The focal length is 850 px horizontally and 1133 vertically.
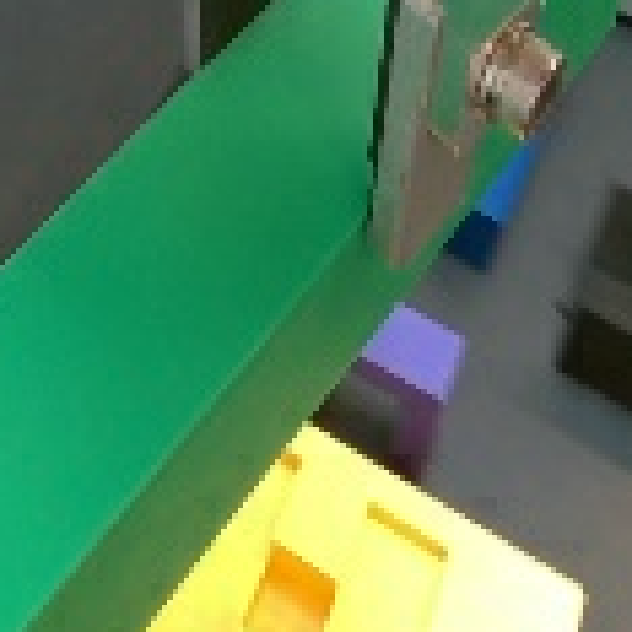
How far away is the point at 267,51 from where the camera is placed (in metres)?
0.169

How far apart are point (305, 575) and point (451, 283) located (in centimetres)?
18.3

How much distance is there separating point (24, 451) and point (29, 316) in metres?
0.019

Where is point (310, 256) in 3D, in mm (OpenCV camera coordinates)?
(-1, -8, 151)

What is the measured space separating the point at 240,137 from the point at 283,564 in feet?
0.832

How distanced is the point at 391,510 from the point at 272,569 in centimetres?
5.9

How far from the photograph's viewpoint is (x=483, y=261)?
511 millimetres

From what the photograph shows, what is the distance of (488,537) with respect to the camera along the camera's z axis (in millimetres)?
388

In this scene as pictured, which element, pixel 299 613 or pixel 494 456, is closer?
pixel 299 613

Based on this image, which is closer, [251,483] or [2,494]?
[2,494]

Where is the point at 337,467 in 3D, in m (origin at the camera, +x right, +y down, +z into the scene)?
(0.010, 0.053, 0.397)

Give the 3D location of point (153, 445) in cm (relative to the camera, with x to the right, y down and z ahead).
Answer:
(-2.6, 1.6, 13.5)

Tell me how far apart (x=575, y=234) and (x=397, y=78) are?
1.417 ft

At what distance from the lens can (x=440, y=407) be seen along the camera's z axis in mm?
404

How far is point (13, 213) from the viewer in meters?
0.466

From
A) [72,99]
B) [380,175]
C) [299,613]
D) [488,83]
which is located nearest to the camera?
[488,83]

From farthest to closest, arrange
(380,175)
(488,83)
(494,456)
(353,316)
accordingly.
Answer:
1. (494,456)
2. (353,316)
3. (380,175)
4. (488,83)

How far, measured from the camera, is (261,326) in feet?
0.476

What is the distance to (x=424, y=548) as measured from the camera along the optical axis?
39.3cm

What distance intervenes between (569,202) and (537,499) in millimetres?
159

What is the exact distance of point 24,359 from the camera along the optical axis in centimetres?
13.7

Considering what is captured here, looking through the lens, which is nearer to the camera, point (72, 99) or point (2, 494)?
point (2, 494)

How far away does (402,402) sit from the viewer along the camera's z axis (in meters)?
0.415
